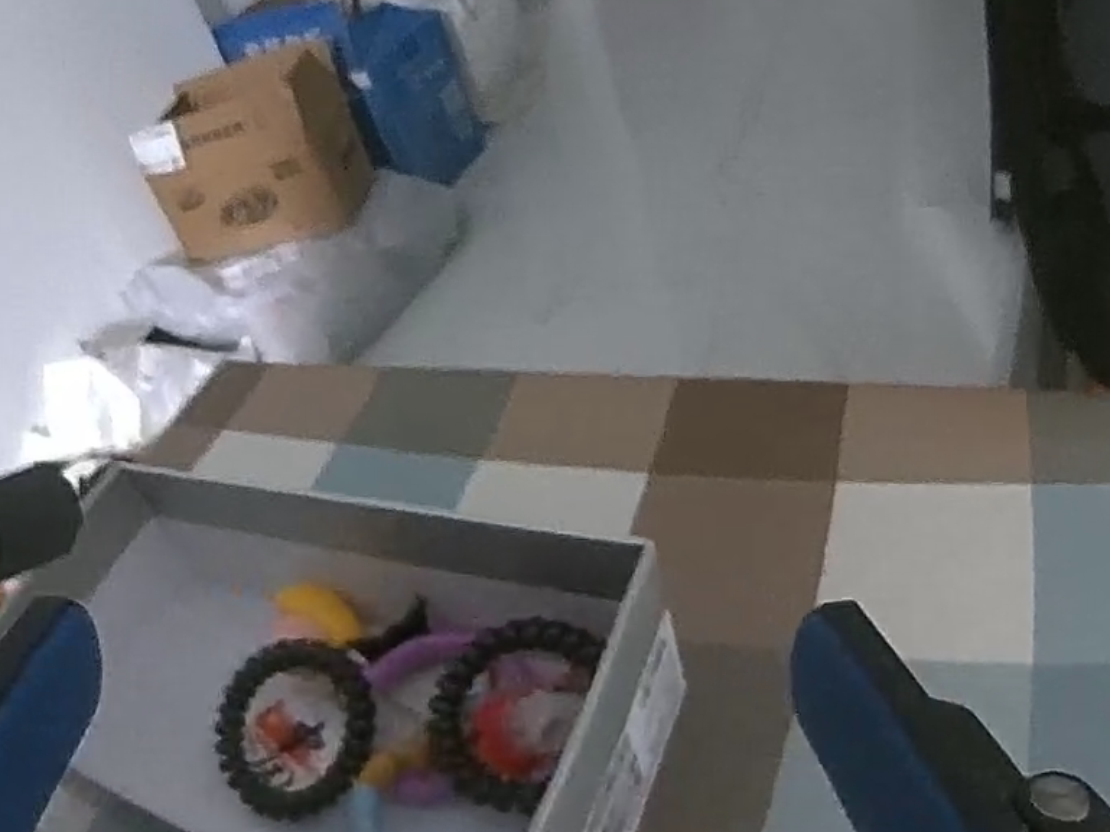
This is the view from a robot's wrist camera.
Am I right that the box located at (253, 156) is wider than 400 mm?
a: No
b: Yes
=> a
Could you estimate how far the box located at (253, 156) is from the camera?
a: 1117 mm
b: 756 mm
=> a
